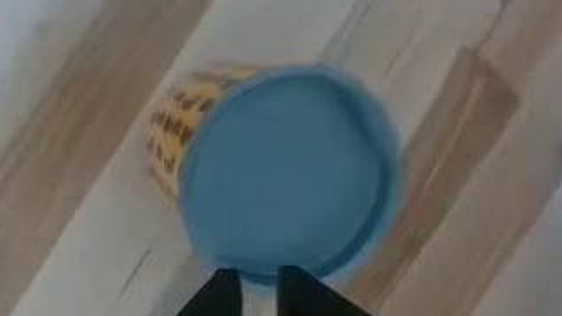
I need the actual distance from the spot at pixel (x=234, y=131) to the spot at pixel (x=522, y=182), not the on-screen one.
16.9cm

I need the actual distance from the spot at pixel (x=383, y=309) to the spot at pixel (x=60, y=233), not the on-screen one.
14.1cm

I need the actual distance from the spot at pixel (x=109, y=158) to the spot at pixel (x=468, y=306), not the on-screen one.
17.7cm

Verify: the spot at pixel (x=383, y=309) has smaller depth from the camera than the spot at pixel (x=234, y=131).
no

